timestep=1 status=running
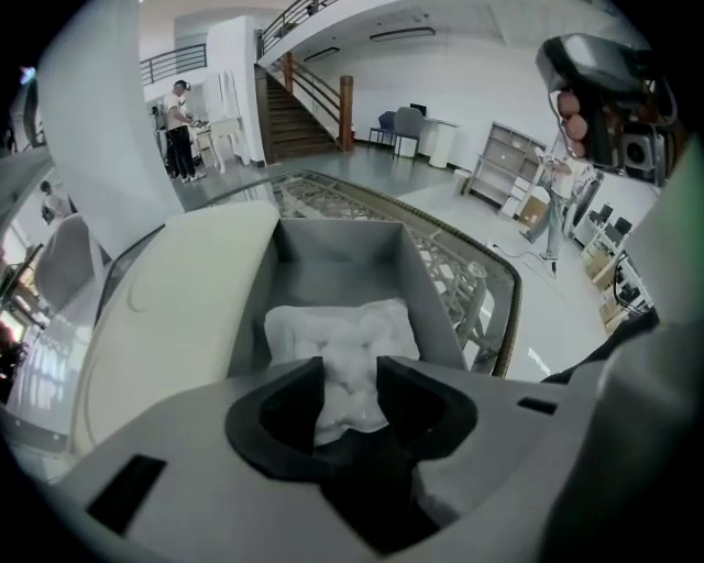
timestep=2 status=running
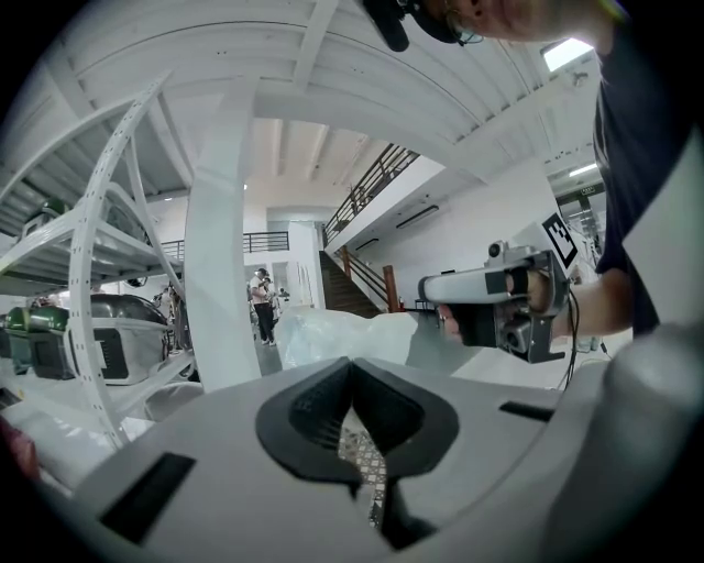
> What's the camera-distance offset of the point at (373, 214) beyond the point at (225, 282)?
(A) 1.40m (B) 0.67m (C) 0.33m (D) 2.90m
D
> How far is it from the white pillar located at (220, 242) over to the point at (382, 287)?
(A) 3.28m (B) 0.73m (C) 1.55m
A
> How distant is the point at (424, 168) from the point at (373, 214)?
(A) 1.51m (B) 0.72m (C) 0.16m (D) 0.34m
A
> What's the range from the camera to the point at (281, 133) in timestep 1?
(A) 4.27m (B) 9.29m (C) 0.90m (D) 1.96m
D
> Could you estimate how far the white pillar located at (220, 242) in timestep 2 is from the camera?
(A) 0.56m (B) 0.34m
A
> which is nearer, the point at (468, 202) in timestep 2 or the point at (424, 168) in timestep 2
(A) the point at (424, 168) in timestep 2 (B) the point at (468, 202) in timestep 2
A
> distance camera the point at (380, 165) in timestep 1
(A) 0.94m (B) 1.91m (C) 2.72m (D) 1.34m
B
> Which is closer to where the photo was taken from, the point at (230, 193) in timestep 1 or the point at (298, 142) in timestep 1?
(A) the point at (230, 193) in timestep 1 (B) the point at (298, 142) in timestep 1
A
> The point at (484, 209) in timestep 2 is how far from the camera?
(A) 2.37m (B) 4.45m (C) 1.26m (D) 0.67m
A
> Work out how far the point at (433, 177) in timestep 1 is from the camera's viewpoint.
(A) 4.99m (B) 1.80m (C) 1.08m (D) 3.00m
B
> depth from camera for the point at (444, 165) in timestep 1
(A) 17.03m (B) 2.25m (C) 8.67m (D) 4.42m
B
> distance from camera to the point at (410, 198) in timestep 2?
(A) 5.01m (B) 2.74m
B
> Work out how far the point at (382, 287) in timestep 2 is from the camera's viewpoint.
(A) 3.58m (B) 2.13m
A
